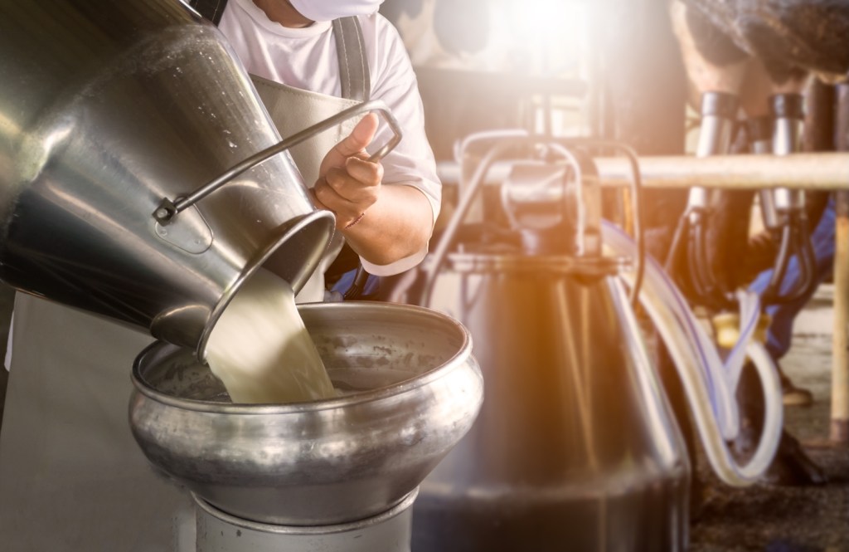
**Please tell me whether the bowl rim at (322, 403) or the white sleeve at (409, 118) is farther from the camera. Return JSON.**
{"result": "white sleeve"}

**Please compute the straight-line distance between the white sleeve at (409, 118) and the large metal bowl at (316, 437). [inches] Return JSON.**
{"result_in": 25.4}

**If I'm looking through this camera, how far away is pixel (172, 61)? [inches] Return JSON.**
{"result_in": 40.2}

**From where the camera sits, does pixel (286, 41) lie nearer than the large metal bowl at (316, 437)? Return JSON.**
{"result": false}

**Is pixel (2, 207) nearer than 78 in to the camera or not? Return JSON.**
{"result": true}

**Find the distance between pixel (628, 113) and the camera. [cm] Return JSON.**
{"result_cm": 216.2}

